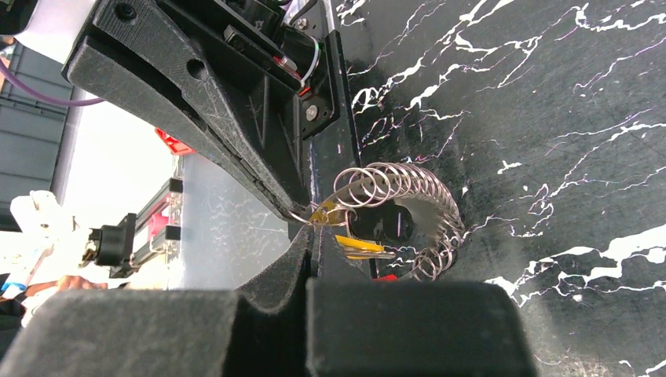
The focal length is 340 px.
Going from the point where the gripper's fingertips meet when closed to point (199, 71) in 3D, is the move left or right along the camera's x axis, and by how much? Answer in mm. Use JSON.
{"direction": "left", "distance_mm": 52}

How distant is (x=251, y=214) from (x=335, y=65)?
237 mm

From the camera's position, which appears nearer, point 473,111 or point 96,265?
point 473,111

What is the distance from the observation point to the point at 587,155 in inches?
8.00

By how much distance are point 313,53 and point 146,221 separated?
0.672 meters

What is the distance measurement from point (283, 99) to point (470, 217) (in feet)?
0.518

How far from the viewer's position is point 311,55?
1.352ft

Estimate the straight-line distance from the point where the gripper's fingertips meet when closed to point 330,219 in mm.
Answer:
24

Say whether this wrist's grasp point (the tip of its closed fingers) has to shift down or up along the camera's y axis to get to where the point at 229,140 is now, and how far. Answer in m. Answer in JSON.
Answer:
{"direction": "up", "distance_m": 0.041}

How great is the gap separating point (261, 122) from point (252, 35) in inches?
1.95

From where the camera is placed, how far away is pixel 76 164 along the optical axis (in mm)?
1797

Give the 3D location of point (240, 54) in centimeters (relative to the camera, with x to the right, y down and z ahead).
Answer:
(-4.7, -7.0, 17.3)

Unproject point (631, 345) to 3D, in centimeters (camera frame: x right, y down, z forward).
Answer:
(15.4, 8.0, 17.5)

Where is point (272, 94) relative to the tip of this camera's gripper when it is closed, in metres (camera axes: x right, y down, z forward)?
(-0.026, -0.072, 0.040)

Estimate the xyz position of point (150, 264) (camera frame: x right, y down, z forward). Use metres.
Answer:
(-0.436, 0.172, 0.805)

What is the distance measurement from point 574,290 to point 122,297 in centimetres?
23.4

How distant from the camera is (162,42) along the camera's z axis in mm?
144

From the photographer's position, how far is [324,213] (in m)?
0.171

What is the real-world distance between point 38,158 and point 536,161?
2333 millimetres

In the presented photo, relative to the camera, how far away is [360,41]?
15.07 inches

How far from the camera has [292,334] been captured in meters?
0.066

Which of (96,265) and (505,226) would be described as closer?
(505,226)

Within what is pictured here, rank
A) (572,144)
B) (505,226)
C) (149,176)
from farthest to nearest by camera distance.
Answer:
(149,176)
(505,226)
(572,144)

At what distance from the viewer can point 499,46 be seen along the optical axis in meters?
0.257

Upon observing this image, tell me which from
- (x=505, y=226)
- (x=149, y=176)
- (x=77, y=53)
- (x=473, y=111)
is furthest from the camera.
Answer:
(x=149, y=176)

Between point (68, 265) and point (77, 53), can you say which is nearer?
point (77, 53)

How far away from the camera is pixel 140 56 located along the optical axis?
0.147m
